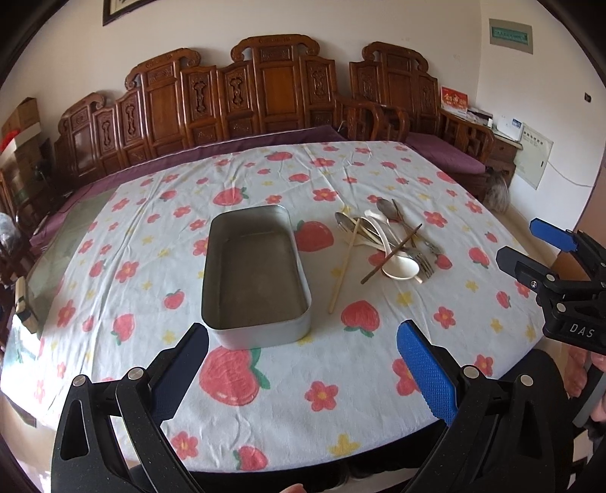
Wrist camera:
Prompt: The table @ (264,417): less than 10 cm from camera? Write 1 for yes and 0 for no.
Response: 0

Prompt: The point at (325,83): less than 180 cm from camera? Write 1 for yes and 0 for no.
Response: 1

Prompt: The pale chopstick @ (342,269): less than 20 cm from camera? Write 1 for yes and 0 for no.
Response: 0

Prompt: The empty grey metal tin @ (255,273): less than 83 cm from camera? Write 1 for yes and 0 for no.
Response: 1

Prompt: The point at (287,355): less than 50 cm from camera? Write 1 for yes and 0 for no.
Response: 1

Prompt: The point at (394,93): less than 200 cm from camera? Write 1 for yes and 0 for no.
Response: 1

